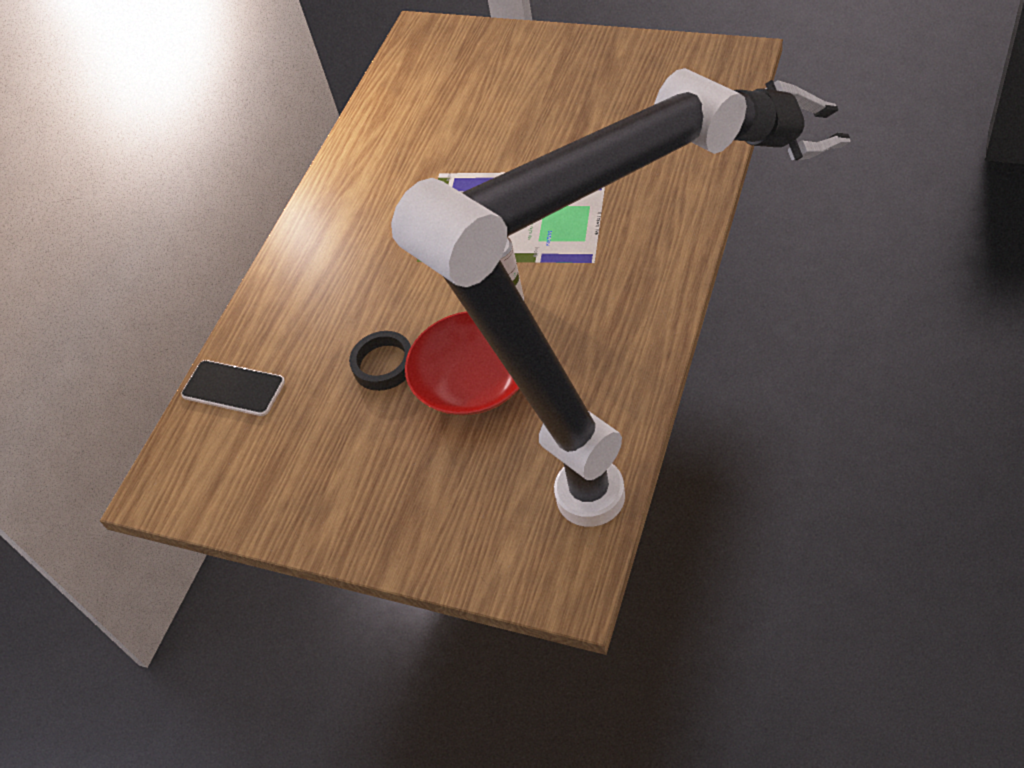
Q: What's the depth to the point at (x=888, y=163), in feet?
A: 9.1 ft.
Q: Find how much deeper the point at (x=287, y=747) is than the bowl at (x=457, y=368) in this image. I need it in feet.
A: 1.3 ft.
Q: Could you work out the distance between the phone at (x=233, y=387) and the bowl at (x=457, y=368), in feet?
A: 1.2 ft.
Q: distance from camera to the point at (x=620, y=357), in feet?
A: 5.5 ft.
